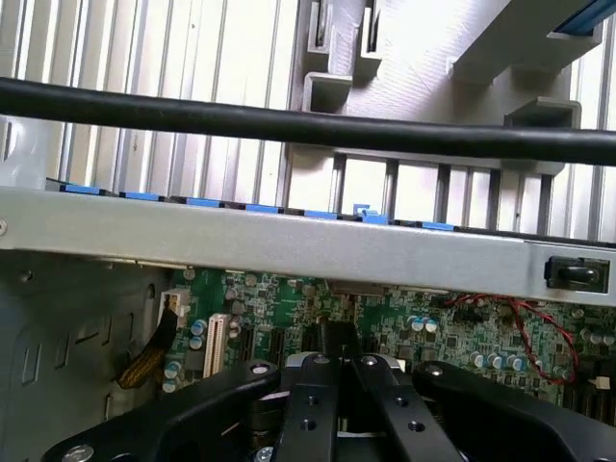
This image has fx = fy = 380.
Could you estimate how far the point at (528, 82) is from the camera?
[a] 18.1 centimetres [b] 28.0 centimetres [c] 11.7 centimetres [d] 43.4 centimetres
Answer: b
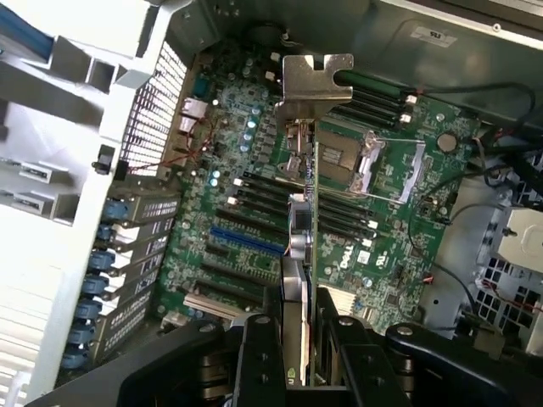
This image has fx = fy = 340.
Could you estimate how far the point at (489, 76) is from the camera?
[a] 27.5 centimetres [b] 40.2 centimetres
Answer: a
